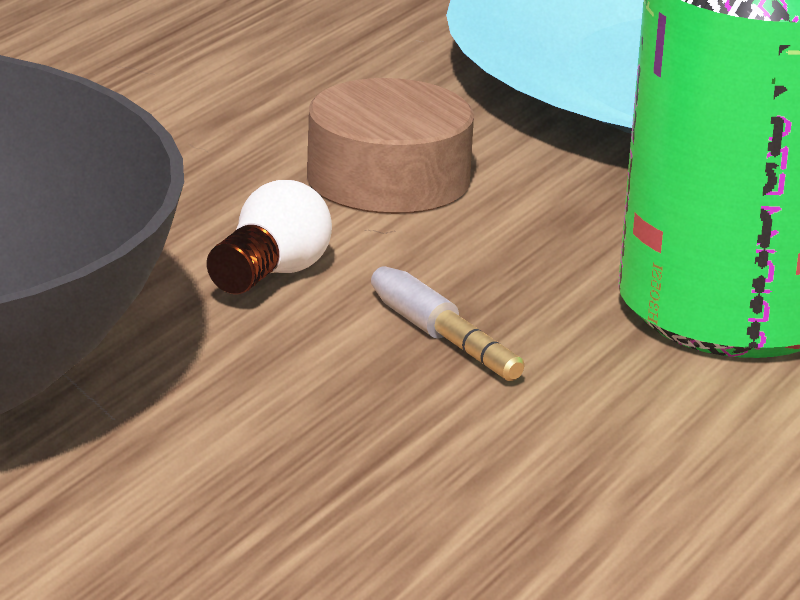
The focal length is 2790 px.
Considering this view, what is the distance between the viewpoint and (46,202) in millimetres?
686

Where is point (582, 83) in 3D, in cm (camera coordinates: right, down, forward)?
(5.4, -6.4, 82.6)

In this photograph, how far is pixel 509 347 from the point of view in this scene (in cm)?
68.3

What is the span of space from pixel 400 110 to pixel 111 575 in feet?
0.701

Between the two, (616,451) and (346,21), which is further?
(346,21)

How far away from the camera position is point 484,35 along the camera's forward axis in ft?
2.714

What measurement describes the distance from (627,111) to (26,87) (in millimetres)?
198

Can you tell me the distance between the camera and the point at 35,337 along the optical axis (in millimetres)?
588

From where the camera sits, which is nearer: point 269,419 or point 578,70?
point 269,419

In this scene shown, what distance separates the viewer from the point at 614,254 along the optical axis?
0.733 m

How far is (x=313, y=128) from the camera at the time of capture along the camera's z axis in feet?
2.468

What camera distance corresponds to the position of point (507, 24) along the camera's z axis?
84.3 cm

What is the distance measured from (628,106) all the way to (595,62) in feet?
0.112

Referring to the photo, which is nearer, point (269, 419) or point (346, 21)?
point (269, 419)

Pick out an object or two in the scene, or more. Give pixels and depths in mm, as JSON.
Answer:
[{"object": "plug", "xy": [443, 320], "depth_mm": 679}, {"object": "bulb", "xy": [272, 236], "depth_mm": 694}]

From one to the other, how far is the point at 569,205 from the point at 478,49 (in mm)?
75

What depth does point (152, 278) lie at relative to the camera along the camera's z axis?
708 mm

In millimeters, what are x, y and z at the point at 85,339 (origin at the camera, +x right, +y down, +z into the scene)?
(-69, 9, 607)
